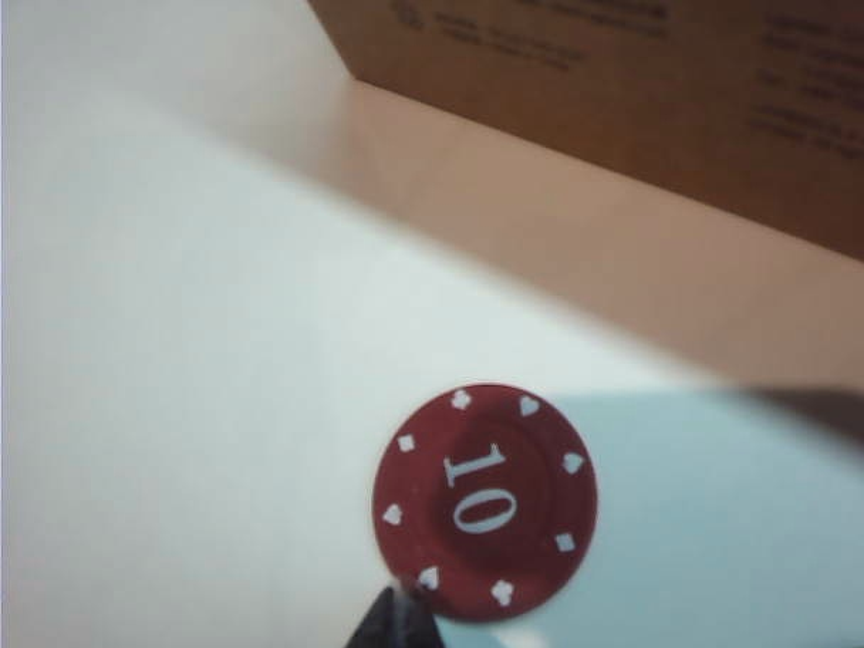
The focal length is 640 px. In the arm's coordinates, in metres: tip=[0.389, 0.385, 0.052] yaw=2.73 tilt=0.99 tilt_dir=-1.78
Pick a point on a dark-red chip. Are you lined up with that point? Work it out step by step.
Dark-red chip: at (483, 500)
Going straight down, the gripper lands at: (430, 593)
Error right in the image ≈ 0.009 m
Error up in the image ≈ 0.014 m
Image right, in the arm's axes = (cos(yaw), sin(yaw)) = (cos(2.73), sin(2.73)) = (-0.916, 0.400)
Image up, in the arm's axes = (-sin(yaw), cos(yaw)) = (-0.400, -0.916)
Move = error right × image right + error up × image up = 0.009 × (-0.916, 0.400) + 0.014 × (-0.400, -0.916) = (-0.014, -0.009) m
Target = tip + move = (0.389, 0.385) + (-0.014, -0.009) = (0.375, 0.376) m
Length of the move = √((-0.014)² + (-0.009)²) = 0.017 m
Lined up (within 0.02 m)? 0.017 < 0.02, so yes
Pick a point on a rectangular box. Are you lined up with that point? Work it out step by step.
Rectangular box: at (640, 85)
Going straight down, the gripper lands at: (430, 593)
Error right in the image ≈ 0.041 m
Error up in the image ≈ 0.070 m
Image right, in the arm's axes = (cos(yaw), sin(yaw)) = (cos(2.73), sin(2.73)) = (-0.916, 0.400)
Image up, in the arm's axes = (-sin(yaw), cos(yaw)) = (-0.400, -0.916)
Move = error right × image right + error up × image up = 0.041 × (-0.916, 0.400) + 0.070 × (-0.400, -0.916) = (-0.066, -0.048) m
Target = tip + move = (0.389, 0.385) + (-0.066, -0.048) = (0.323, 0.337) m
Length of the move = √((-0.066)² + (-0.048)²) = 0.082 m
Lined up (within 0.02 m)? 0.082 ≥ 0.02, so no
